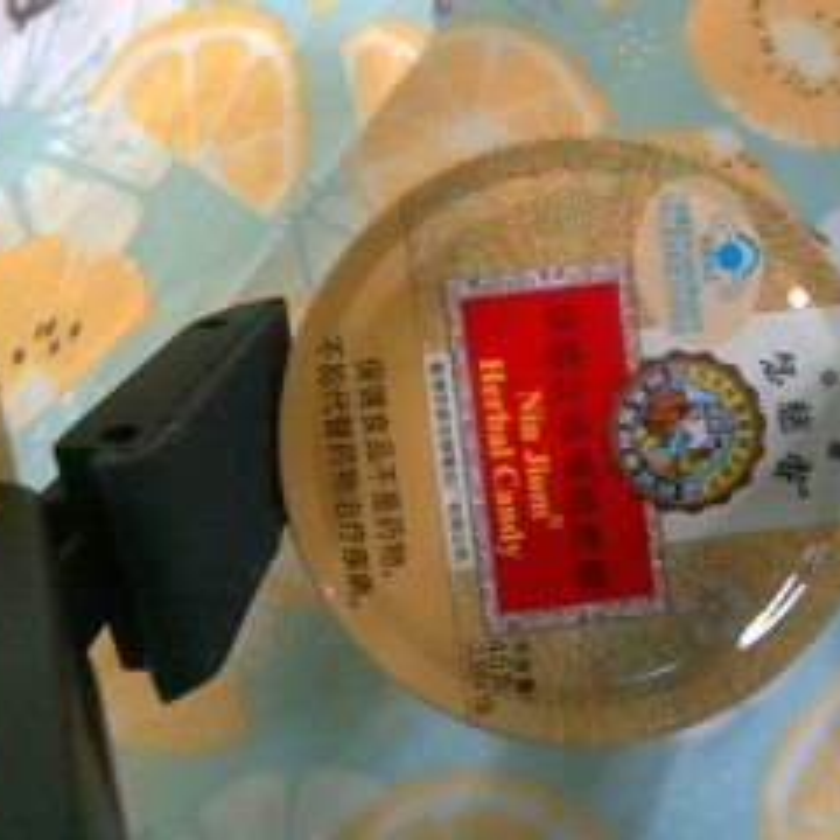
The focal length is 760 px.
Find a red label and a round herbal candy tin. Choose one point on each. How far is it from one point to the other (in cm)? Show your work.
Red label: at (544, 334), depth ≈ 8.0 cm
Round herbal candy tin: at (586, 418), depth ≈ 8.1 cm
Gap in the image plane ≈ 1.0 cm
Depth gap = 8.1 − 8.0 = 0.1 cm
Distance = √(gap in the image plane² + depth gap²) = √(1.0² + 0.1²) = 1.0 cm
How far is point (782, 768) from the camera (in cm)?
11.0
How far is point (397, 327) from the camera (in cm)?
8.0
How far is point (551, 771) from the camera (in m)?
0.109
